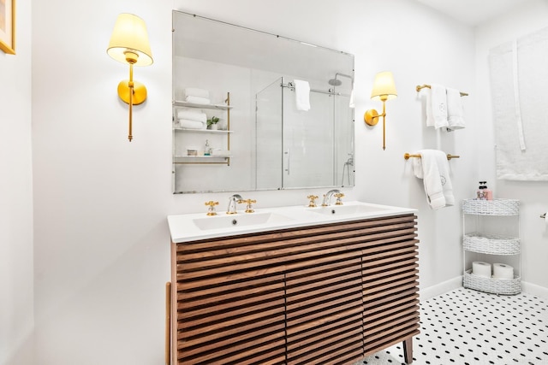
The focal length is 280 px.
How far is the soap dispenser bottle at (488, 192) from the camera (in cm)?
269.3
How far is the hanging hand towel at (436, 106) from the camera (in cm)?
242.6
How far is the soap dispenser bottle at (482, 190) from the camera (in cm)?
273.0
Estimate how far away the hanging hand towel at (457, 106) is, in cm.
250.0
